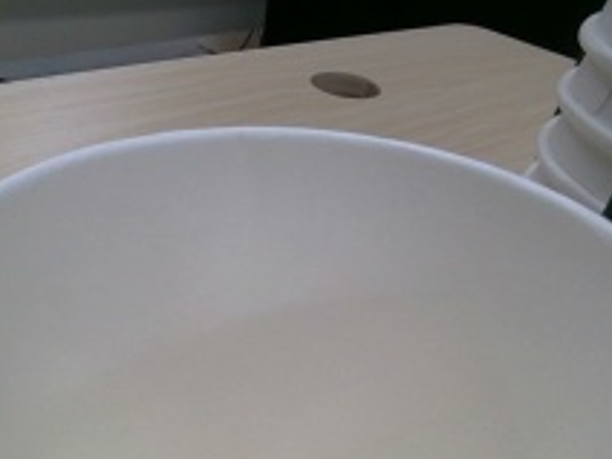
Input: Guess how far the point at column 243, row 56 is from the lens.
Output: Depth: 18.5 in.
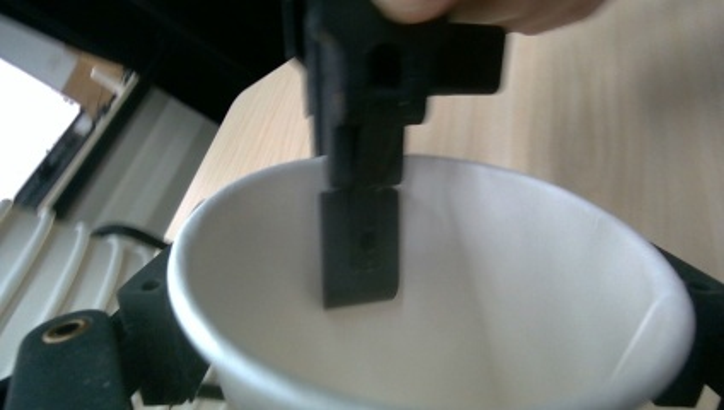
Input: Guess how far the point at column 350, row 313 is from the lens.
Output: Depth: 4.0 in.
